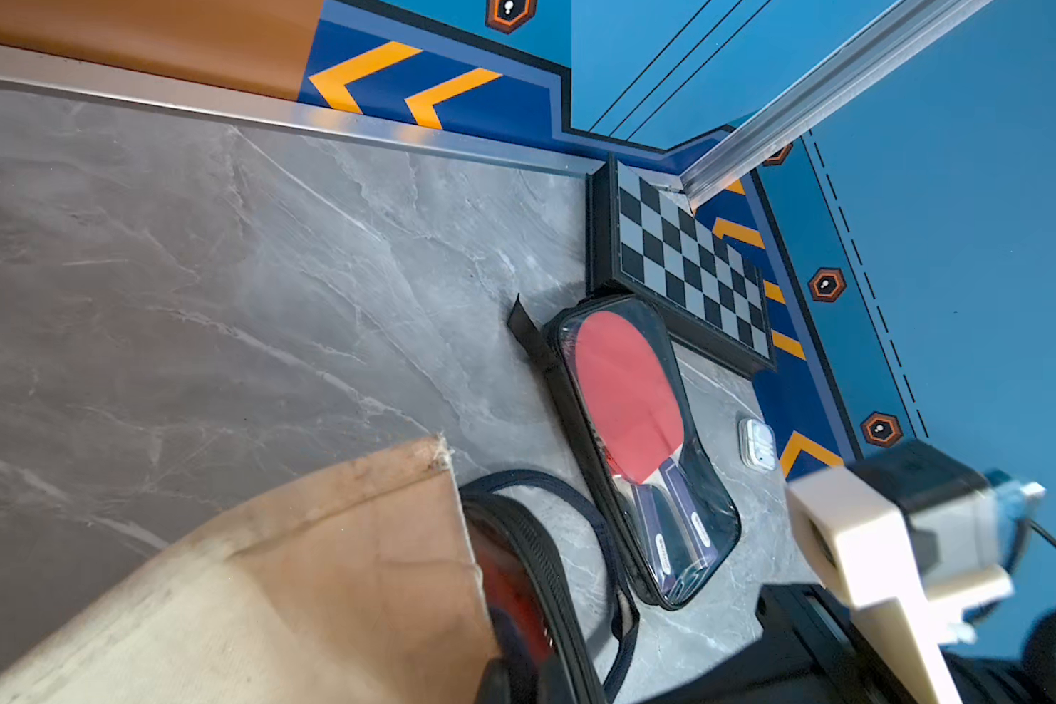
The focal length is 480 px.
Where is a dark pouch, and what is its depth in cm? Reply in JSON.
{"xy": [600, 355], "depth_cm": 45.5}
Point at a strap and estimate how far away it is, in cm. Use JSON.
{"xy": [529, 477], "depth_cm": 40.3}
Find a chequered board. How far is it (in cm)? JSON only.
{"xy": [685, 264], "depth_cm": 58.4}
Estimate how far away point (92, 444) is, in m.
0.248
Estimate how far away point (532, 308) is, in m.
0.460
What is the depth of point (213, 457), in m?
0.277
